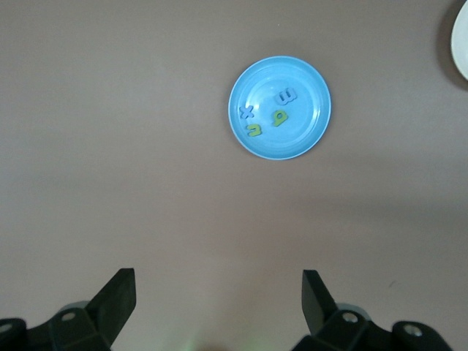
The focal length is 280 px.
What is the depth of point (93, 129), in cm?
63.1
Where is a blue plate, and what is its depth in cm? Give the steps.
Pixel: (280, 102)
Edges: (242, 144), (316, 71)
Span in the image = √((316 − 242)² + (144 − 71)²) = 104 px
Real span ≈ 20.0 cm
Depth = focal length × real span ÷ span in the image = 280 × 20.0 ÷ 104 = 53.8 cm
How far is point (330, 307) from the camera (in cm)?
11.5
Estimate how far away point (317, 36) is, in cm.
54.5
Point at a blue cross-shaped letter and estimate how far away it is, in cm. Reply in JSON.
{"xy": [246, 111], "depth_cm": 57.8}
